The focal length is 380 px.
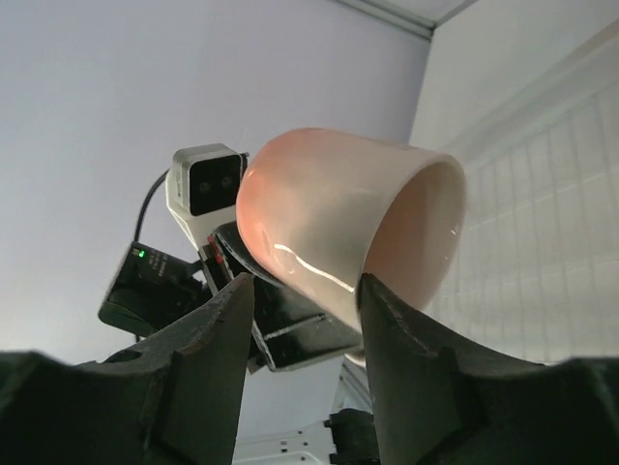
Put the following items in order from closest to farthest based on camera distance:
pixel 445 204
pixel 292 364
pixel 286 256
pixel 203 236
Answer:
pixel 286 256, pixel 445 204, pixel 292 364, pixel 203 236

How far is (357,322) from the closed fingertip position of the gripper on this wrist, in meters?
0.028

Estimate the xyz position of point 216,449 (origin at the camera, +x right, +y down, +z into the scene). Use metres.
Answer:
(-0.022, 0.049, 0.085)

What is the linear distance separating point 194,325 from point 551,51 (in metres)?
0.585

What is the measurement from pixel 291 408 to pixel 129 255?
679 millimetres

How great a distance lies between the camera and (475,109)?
61.0cm

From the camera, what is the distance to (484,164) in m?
0.565

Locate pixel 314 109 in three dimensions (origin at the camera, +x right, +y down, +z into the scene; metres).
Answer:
(0.005, -0.254, 0.785)

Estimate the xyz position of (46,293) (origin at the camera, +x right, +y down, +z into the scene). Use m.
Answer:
(-0.477, 0.109, 0.671)

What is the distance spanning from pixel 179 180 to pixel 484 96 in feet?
1.739

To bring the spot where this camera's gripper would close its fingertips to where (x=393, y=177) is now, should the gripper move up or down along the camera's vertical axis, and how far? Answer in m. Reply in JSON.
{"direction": "up", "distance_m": 0.037}

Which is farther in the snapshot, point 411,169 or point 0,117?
point 0,117

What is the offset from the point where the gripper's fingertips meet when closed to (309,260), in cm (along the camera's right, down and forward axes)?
(0.0, -0.5, 0.8)

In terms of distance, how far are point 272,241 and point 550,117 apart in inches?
18.03

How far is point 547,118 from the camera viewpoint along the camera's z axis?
1.544ft

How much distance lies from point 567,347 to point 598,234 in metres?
0.121

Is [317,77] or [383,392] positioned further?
[317,77]

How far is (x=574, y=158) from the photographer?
42.5cm

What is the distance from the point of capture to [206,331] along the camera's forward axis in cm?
8.8

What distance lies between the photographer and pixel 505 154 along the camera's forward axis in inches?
20.72

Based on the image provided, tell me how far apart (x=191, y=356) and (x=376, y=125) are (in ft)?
2.684

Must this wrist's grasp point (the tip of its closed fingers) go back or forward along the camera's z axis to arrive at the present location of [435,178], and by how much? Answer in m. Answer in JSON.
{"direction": "forward", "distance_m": 0.029}

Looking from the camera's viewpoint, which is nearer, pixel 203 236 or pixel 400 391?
pixel 400 391

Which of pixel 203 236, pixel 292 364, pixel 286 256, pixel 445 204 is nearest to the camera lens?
pixel 286 256

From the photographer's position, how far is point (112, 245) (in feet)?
2.282

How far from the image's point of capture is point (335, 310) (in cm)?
16.0

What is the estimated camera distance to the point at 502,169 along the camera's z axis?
0.527m
